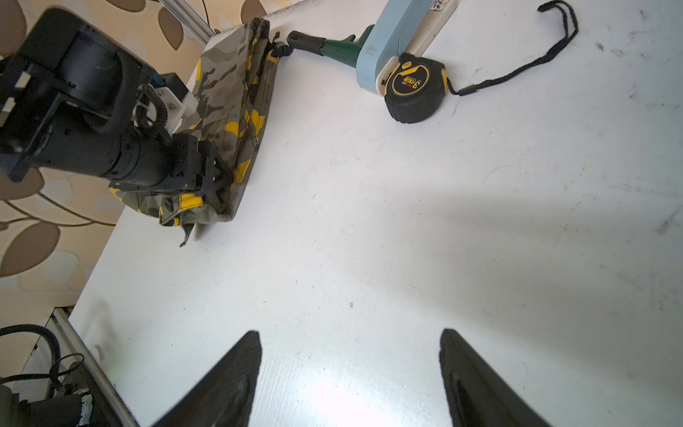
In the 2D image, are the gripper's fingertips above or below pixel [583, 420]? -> Above
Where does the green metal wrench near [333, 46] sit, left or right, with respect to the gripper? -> Left
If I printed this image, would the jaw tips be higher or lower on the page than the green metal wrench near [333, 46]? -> Lower
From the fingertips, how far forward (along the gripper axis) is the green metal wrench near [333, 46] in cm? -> 35.3 centimeters
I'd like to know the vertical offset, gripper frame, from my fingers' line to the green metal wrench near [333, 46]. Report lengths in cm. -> 12.7 centimeters up
